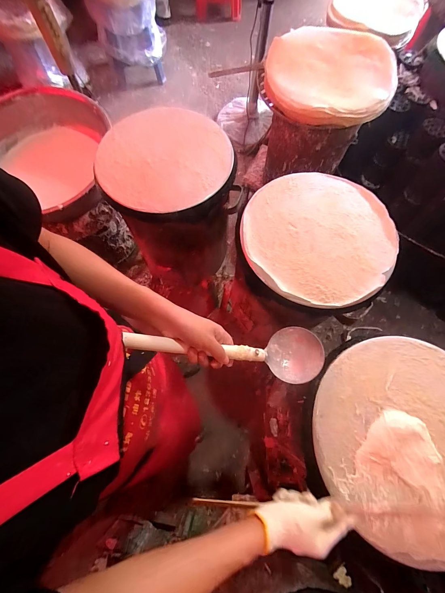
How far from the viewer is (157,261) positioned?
3.154 feet

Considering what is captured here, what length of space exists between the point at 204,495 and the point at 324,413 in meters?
0.918

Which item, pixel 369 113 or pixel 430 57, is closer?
pixel 369 113

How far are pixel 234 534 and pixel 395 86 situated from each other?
3.774ft

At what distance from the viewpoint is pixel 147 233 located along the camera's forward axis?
0.787 meters

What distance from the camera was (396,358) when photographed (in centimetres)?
52.7

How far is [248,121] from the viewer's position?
5.779 ft

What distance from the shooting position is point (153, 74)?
6.033 feet

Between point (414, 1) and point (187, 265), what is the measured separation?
160.5 cm

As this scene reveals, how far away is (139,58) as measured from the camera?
5.679ft

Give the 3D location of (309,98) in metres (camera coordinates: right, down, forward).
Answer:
(0.253, -0.576, 0.753)

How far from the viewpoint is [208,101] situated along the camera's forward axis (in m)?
1.873

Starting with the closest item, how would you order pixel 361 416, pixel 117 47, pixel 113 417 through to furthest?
pixel 113 417 → pixel 361 416 → pixel 117 47

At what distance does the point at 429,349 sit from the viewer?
0.540m

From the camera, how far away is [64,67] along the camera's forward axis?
1.052 m

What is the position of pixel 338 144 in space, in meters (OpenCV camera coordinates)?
(0.367, -0.481, 0.817)

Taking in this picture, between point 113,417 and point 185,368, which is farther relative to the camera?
point 185,368

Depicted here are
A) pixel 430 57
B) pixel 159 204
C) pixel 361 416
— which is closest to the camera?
pixel 361 416

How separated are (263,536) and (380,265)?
56.9 centimetres

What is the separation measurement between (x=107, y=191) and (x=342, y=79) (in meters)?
0.783

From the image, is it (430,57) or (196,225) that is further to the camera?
(430,57)

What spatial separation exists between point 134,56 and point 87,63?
52.4 centimetres

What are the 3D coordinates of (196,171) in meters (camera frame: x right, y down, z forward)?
(-0.070, -0.334, 0.693)
